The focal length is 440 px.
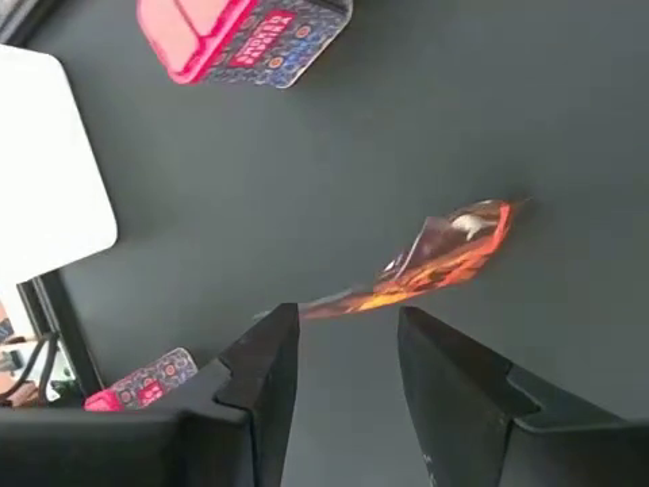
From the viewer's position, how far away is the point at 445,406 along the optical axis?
0.254ft

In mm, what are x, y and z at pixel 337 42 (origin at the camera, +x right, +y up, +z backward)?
(7, 109, -239)

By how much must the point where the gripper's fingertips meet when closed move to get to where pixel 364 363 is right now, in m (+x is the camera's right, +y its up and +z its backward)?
(0.019, -0.059, -0.178)

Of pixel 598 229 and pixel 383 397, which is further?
pixel 383 397

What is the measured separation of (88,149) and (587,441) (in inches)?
16.75

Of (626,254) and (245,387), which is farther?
(626,254)

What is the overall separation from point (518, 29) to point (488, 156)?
5.6cm

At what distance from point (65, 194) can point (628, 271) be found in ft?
1.288

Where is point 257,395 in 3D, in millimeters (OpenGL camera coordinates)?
(-10, -22, -63)

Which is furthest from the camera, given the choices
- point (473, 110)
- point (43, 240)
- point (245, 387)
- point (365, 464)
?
point (43, 240)

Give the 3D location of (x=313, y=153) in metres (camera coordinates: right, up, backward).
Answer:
(-0.007, 0.054, -0.267)

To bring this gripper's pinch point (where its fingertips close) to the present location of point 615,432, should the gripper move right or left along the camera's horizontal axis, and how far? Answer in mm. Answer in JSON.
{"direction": "right", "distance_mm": 19}

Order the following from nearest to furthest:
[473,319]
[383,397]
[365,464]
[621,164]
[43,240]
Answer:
[621,164] < [473,319] < [383,397] < [365,464] < [43,240]

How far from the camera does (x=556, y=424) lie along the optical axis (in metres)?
0.055

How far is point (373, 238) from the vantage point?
0.260 meters

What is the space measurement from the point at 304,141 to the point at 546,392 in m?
0.224

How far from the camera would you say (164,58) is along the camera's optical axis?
0.198m

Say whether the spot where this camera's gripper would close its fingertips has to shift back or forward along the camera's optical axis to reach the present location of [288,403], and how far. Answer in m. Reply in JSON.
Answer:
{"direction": "back", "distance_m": 0.020}

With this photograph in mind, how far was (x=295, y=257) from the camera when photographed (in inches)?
11.64

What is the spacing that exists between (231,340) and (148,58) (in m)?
0.226

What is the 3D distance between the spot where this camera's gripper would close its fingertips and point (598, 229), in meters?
0.147

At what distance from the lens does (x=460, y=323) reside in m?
0.244

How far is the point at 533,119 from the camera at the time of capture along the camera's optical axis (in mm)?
200

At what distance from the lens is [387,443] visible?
295mm

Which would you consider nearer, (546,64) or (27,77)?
(546,64)

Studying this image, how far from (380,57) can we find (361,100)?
24mm

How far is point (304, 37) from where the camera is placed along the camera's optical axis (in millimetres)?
222
